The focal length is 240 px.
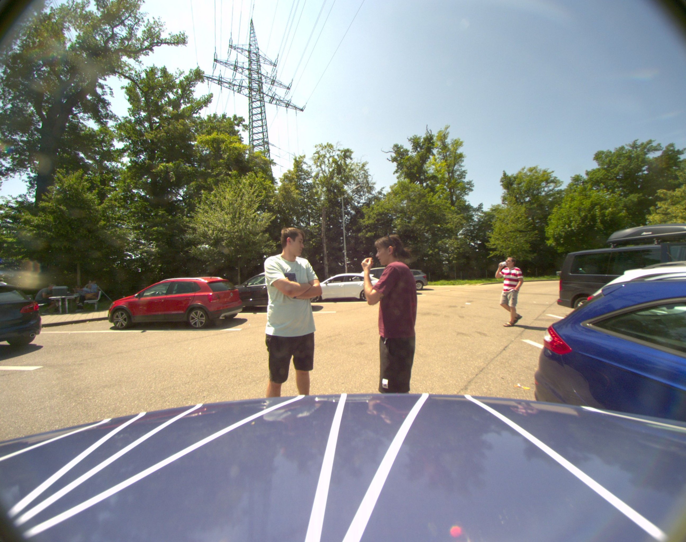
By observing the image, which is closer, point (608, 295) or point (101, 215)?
point (608, 295)

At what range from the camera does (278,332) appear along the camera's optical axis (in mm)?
2054

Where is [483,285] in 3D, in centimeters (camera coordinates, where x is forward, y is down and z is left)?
(2055, 102, -1185)

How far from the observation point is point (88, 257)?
479 inches

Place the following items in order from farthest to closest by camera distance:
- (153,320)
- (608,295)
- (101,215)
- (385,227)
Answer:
1. (385,227)
2. (101,215)
3. (153,320)
4. (608,295)

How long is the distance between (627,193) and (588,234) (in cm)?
3756

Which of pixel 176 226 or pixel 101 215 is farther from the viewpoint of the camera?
pixel 176 226

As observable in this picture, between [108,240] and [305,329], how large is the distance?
51.5 feet

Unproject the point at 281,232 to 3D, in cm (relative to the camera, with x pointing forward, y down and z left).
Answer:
(2527, -435, 662)

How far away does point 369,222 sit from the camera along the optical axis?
26551 millimetres

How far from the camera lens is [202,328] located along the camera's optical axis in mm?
6772

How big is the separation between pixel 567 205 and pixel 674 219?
13950mm

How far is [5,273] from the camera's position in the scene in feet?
48.8

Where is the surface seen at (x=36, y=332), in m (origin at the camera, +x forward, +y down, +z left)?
(5.52, 1.35, 7.05)

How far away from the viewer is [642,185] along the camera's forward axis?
146ft

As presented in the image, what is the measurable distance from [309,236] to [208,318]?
60.7ft

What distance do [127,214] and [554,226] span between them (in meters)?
41.0

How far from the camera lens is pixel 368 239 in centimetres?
2642

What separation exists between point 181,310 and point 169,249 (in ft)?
54.8

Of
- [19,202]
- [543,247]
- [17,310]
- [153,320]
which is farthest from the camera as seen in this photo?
[543,247]

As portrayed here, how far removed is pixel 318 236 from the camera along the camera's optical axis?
91.8 ft

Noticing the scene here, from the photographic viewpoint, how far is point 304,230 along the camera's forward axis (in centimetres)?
2505
